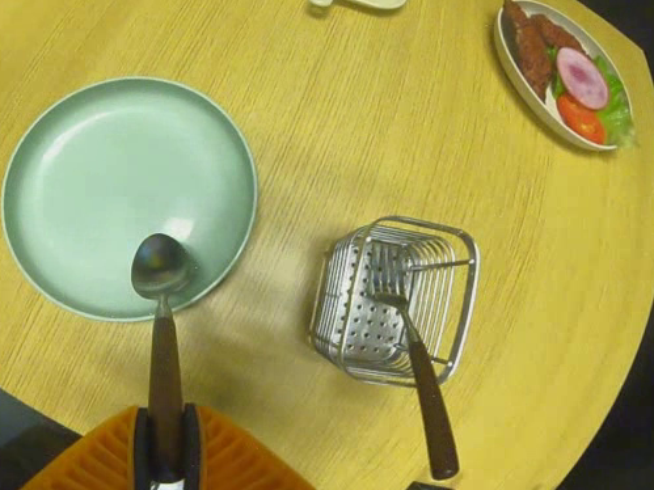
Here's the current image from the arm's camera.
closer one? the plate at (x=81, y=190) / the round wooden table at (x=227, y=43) Pretty sure it's the plate.
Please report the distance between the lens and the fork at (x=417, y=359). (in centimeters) 22.5 cm.
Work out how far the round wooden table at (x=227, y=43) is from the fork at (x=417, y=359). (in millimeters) approx 328 mm
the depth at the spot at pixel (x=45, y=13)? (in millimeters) Looks like 320 mm.
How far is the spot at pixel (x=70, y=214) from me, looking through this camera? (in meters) The depth is 0.291 m.
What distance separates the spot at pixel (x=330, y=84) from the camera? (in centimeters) I'd say 35.3 cm.
